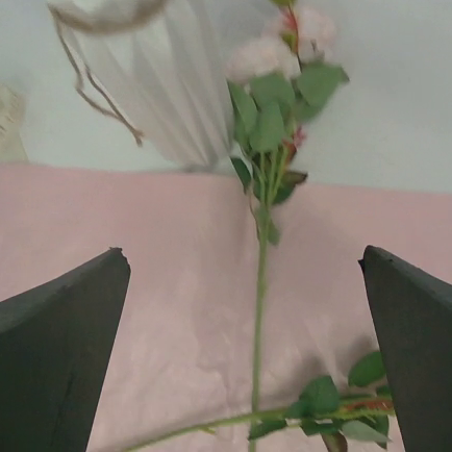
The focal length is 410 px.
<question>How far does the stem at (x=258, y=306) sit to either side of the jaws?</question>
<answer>right: 0.010 m</answer>
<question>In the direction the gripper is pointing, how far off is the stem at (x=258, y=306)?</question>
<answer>0.082 m</answer>
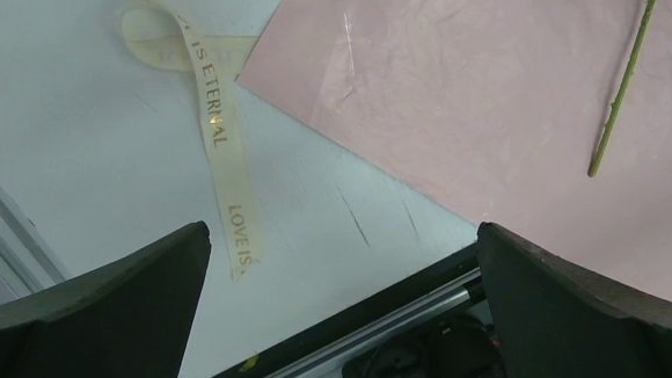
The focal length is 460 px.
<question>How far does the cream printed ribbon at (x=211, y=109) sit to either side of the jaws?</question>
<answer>left: 0.092 m</answer>
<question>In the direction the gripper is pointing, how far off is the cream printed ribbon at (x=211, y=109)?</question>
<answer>0.154 m</answer>
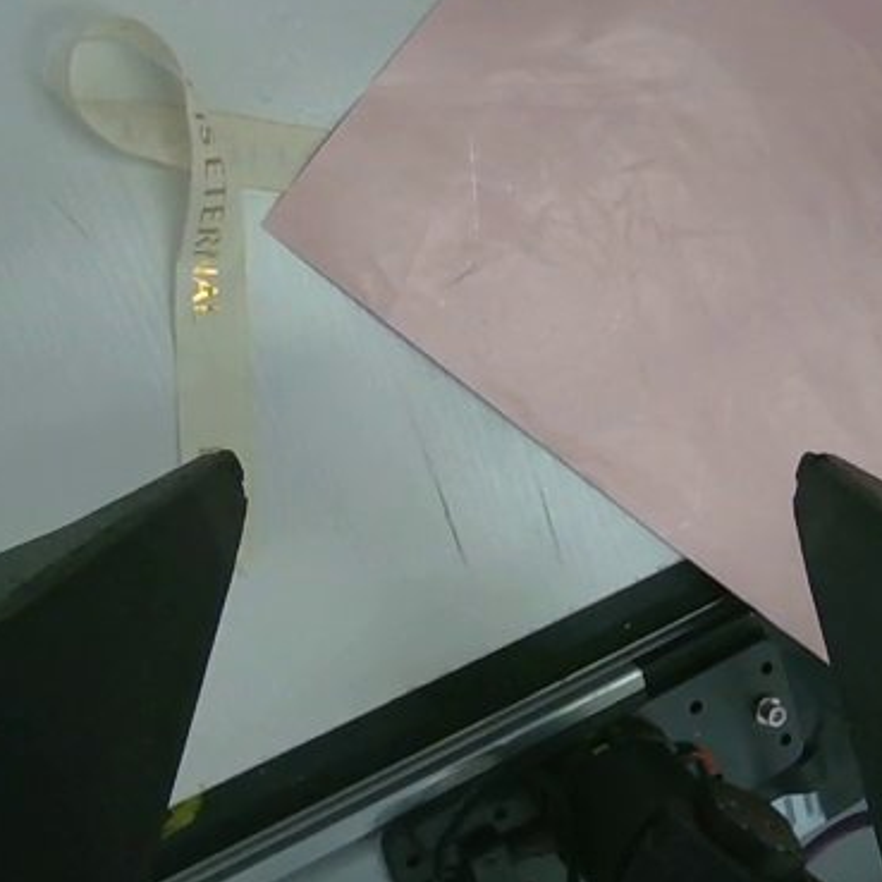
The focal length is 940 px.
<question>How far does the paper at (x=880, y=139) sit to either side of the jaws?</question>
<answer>right: 0.165 m</answer>
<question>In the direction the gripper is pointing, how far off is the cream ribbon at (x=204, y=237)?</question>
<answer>0.164 m</answer>
